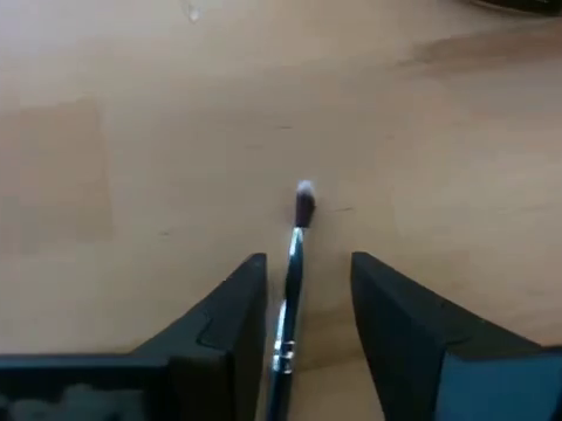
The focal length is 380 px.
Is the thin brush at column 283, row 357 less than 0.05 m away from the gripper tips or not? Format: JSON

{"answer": true}

